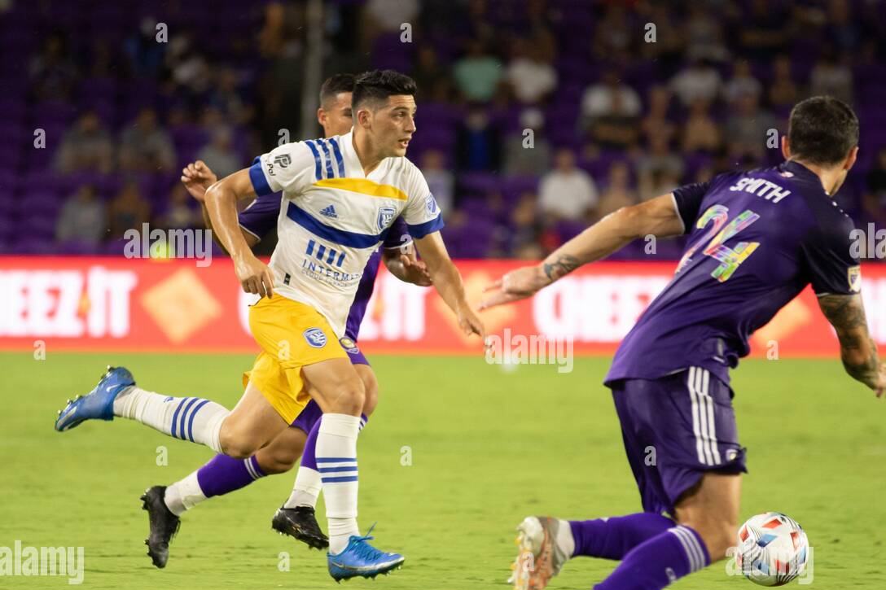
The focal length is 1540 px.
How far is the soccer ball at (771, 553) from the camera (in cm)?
591.4
